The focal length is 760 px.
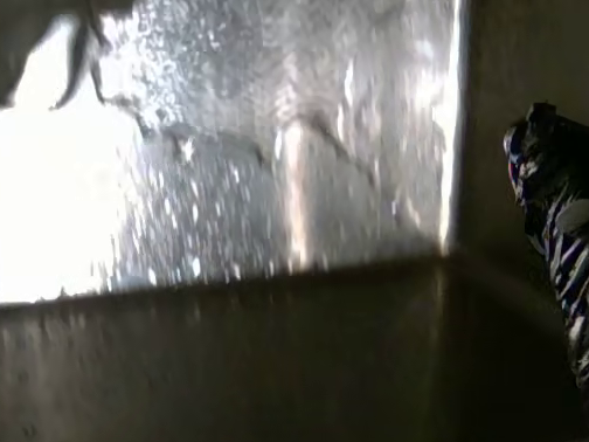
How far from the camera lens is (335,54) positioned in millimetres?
510

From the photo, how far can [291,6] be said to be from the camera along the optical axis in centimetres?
49.1

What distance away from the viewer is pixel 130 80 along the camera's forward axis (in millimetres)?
470

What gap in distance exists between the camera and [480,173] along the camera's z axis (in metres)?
0.519

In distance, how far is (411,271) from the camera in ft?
1.800

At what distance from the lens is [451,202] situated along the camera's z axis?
55.2cm

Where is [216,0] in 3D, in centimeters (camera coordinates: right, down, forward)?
(-4.9, -13.8, 47.3)

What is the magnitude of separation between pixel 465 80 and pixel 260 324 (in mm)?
206

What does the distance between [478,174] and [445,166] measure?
31 millimetres

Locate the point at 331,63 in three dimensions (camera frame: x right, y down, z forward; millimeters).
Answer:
(22, -104, 511)

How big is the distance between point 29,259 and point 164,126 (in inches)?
4.84

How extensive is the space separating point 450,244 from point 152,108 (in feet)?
0.748

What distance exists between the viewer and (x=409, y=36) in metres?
0.524

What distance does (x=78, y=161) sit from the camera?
1.552 feet

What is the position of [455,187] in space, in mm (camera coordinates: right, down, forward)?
(105, -23, 547)

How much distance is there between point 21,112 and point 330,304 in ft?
0.752

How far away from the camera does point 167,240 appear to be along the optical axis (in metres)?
0.509
